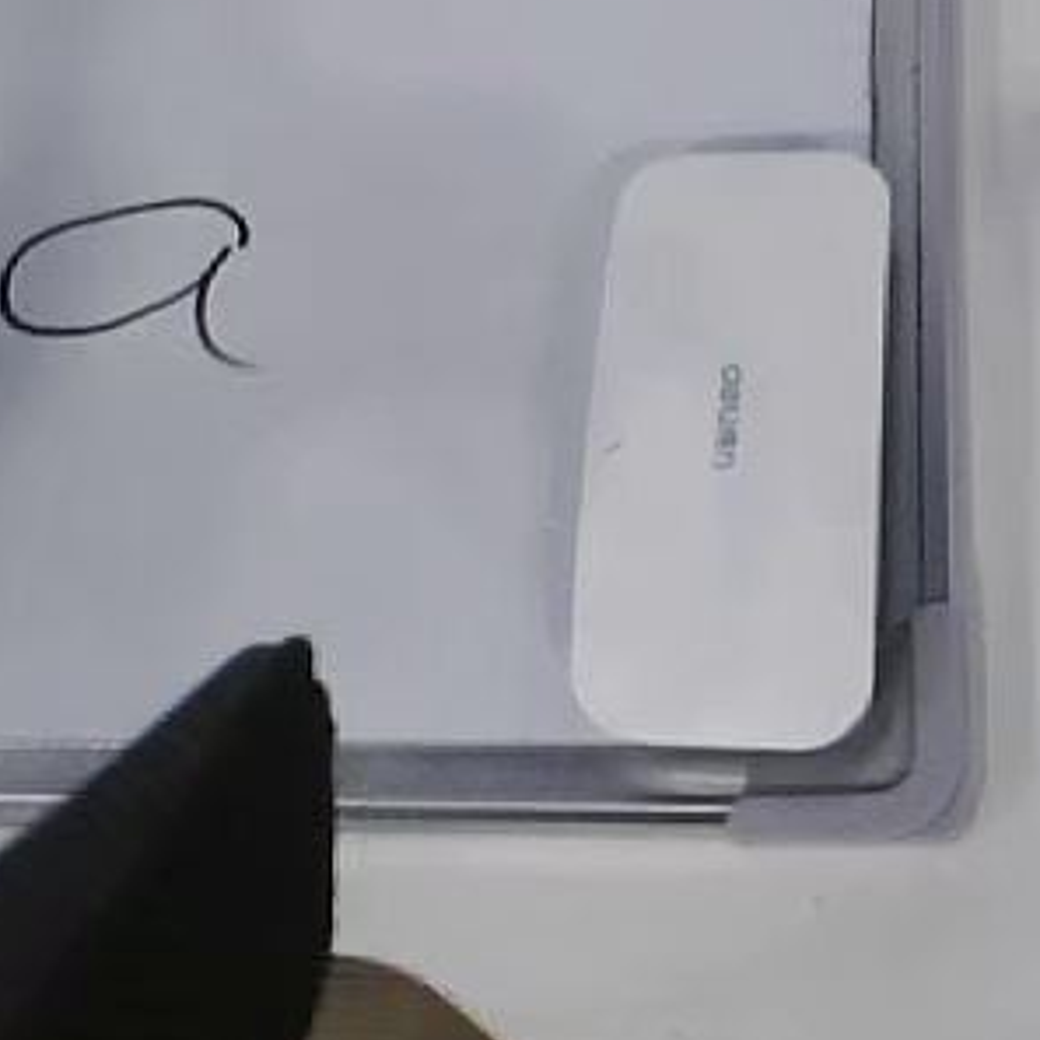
the white eraser physical width:
61 mm
the white eraser depth value:
342 mm
